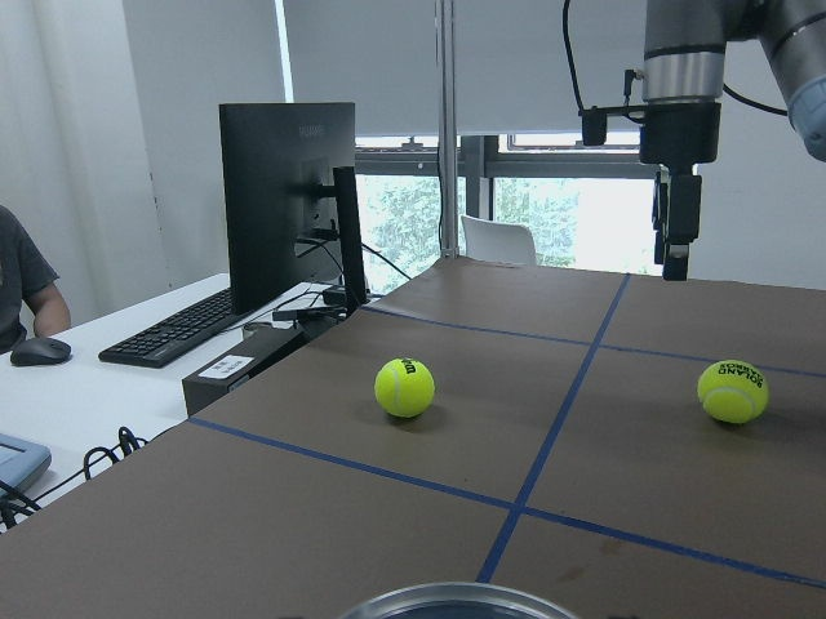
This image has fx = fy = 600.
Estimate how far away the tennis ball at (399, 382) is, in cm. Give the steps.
Actual size: about 6.7 cm
Edge pixels: (383, 366), (425, 408)
Apparent size = sqrt((425 - 383)^2 + (408 - 366)^2) = 59 px
Distance = focal length * actual size / apparent size = 600 * 6.7 / 59 = 68.1 cm
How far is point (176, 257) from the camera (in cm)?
223.7
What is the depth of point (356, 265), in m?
1.15
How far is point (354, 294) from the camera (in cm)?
116.4
